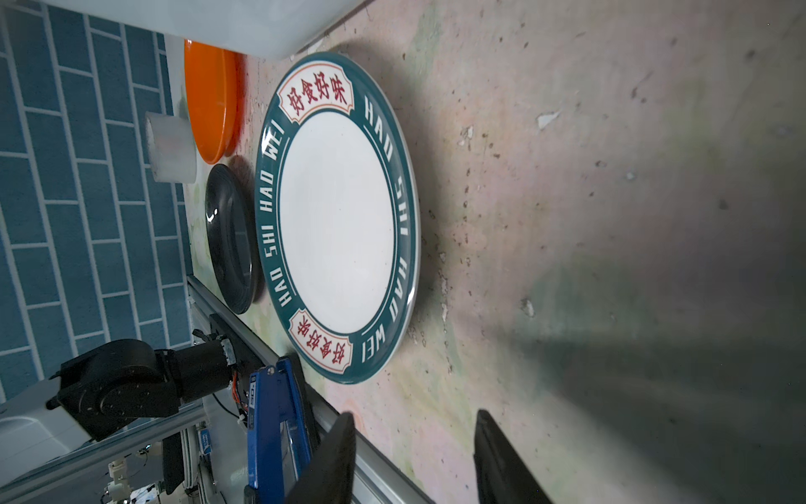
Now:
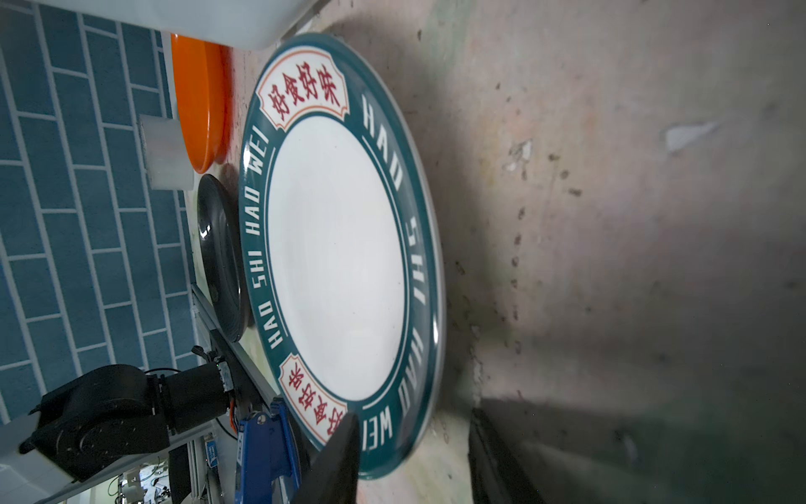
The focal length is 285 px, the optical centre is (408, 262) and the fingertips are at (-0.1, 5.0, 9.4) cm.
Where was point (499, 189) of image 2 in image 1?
[455, 158]
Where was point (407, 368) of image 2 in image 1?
[395, 289]
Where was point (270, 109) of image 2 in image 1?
[288, 106]
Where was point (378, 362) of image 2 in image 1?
[373, 294]
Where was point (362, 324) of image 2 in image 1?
[360, 269]
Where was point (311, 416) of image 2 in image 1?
[318, 353]
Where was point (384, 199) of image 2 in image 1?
[379, 169]
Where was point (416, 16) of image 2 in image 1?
[401, 44]
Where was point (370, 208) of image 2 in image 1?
[367, 179]
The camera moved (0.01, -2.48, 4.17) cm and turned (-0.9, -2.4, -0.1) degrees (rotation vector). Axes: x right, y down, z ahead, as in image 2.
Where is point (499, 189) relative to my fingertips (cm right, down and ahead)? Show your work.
Same point in image 1: (455, 158)
Lens distortion: small, but non-square pixels can throw off triangulation
Depth by eye ≈ 7.9 cm
Right of the camera = (x - centre x) * depth / focal length = (499 - 408) * 7.9 / 285 = 2.5 cm
Down from the camera = (y - centre y) * depth / focal length = (189 - 262) * 7.9 / 285 = -2.0 cm
Offset = (right, down, depth) - fingertips = (2.5, -2.0, 7.9) - (-0.1, 5.0, 9.4) = (2.6, -7.0, -1.5) cm
Between the fingers? no
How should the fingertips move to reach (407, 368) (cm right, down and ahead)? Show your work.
Same point in image 1: (395, 289)
Lens distortion: small
Without the rotation = (395, 289) rotated by (0.9, 2.4, 0.1) degrees = (407, 284)
Shift in y = 284 - 368 = -84 px
Pixels from centre = 284 - 262 = 22 px
Depth = (focal length * move down - pixels from centre * move ahead) / shift = (285 * (-2.48) - 22 * 4.17) / (-84) = (-706.8 - 91.74) / (-84) = -798.54 / (-84) = 9.5 cm
Right of the camera ≈ -0.1 cm
Down from the camera ≈ 3.3 cm
Offset = (right, down, depth) - fingertips = (-0.1, 3.3, 9.5) - (-0.1, 5.0, 9.4) = (0.0, -1.7, 0.1) cm
Between the fingers? maybe
